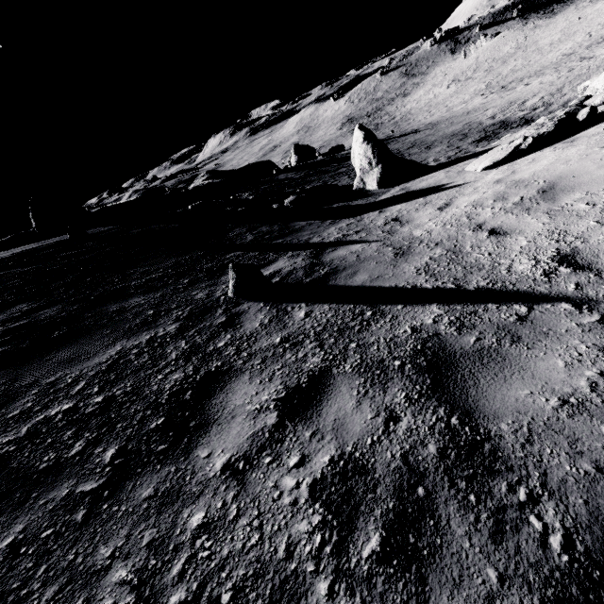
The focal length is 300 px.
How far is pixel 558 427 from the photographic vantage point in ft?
6.04

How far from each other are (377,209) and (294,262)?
13.8 feet

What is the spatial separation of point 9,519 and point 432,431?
289 centimetres

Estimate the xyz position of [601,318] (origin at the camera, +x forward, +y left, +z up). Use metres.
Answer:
(2.58, -2.56, -0.14)

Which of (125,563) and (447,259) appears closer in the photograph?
(125,563)

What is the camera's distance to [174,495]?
2012 millimetres

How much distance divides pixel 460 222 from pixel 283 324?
3.84 m

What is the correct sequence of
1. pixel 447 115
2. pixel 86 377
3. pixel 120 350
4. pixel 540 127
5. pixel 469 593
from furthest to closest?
1. pixel 447 115
2. pixel 540 127
3. pixel 120 350
4. pixel 86 377
5. pixel 469 593

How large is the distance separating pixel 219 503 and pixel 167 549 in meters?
0.34

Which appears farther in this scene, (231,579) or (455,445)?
(455,445)

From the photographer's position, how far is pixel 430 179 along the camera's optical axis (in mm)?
9945

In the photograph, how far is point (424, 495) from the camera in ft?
5.50

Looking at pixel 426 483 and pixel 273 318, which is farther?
pixel 273 318

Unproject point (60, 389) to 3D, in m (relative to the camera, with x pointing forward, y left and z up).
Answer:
(3.33, 2.66, -0.96)

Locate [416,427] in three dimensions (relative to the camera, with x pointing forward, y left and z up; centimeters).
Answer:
(207, -78, -86)

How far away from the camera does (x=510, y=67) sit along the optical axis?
50156 millimetres

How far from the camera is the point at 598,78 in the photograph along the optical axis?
10430mm

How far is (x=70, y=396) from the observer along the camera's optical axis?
3.18 metres

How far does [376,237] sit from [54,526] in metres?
6.06

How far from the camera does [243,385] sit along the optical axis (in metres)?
2.88

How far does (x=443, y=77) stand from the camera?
250ft

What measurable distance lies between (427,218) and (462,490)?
5.77 m

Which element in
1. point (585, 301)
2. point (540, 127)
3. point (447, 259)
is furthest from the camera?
point (540, 127)
